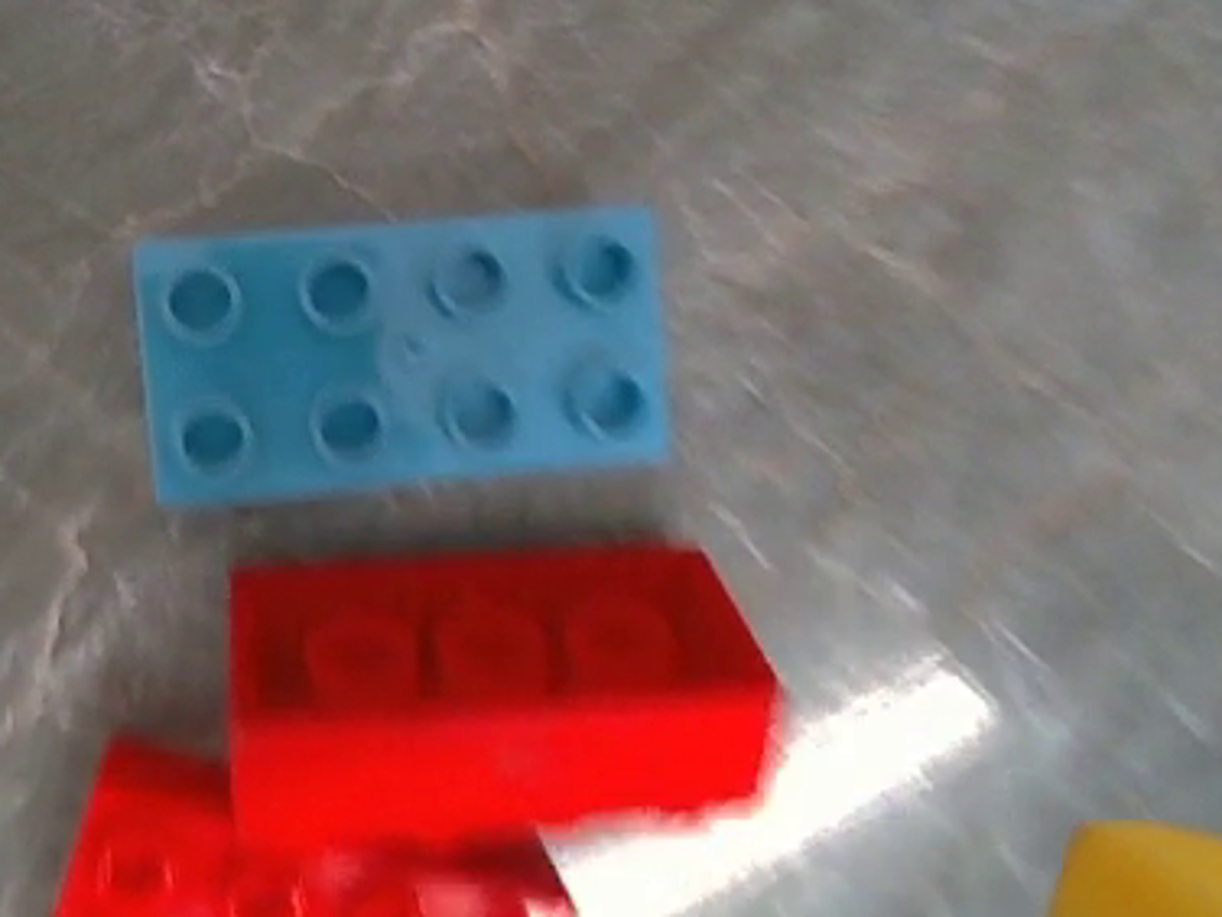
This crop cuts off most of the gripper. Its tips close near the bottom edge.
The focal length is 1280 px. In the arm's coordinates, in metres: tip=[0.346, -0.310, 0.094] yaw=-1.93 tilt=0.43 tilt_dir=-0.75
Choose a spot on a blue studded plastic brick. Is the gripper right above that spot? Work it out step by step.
Blue studded plastic brick: pixel (349, 356)
Going straight down, the gripper lands at: (365, 687)
Gap right in the image ≈ 0.000 m
Gap up in the image ≈ 0.037 m
Image right, in the arm's axes = (cos(yaw), sin(yaw)) = (cos(-1.93), sin(-1.93)) = (-0.352, -0.936)
Image up, in the arm's axes = (-sin(yaw), cos(yaw)) = (0.936, -0.352)
Move = gap right · image right + gap up · image up = 0.000 · (-0.352, -0.936) + 0.037 · (0.936, -0.352) = (0.035, -0.013) m
New position = tip + move = (0.346, -0.310) + (0.035, -0.013) = (0.381, -0.323) m
Length of the move = √(0.035² + (-0.013)²) = 0.037 m
Lined up (within 0.02 m)? 0.037 ≥ 0.02, so no
